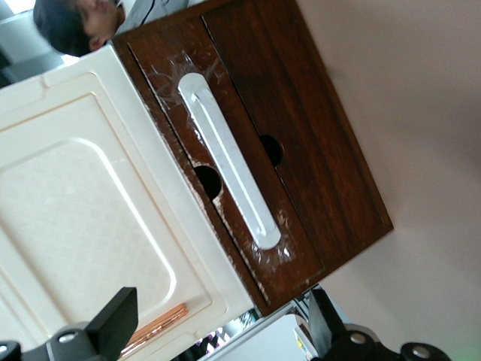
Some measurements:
To get rid of the part of the cabinet at 90,210 with a single half-width crop, which side should I cut away, left or right? Return JSON.
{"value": "left"}

Suppose the image is cut in two down the middle and only the left piece is saved. Is the part of the cabinet at 90,210 in the saved piece? Return JSON.
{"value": "yes"}

